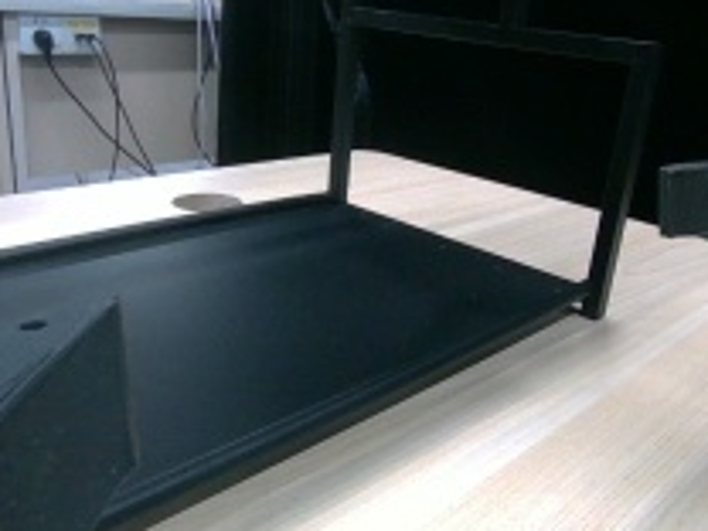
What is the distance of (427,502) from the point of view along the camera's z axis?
0.688 ft

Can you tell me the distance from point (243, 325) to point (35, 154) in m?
1.485

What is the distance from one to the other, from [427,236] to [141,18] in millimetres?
1453

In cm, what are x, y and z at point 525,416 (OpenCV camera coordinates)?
(6.1, 5.4, 25.7)

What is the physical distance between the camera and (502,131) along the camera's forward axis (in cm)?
130.4

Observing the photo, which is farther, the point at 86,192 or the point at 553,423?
the point at 86,192

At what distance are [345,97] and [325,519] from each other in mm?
269

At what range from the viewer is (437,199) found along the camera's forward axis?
0.540m

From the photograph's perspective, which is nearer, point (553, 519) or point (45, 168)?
point (553, 519)

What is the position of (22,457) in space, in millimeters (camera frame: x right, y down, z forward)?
(-31, 18, 73)

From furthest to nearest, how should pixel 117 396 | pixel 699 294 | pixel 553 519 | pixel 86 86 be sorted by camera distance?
pixel 86 86 > pixel 699 294 > pixel 553 519 > pixel 117 396

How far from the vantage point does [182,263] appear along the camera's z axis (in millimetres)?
363

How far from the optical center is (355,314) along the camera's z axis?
1.027 ft

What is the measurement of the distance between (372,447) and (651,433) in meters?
0.099

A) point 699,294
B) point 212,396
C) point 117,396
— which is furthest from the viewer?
point 699,294

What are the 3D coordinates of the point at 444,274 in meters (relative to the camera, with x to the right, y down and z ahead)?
(0.046, 0.004, 0.367)

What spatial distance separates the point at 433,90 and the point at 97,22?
29.68 inches

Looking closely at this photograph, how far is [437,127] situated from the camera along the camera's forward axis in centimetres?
139.6

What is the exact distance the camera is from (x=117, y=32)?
1650mm

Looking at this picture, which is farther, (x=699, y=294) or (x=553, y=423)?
(x=699, y=294)

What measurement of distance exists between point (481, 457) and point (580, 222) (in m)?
0.315

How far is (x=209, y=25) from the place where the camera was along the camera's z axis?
176.7 cm

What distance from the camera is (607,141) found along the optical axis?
3.839ft
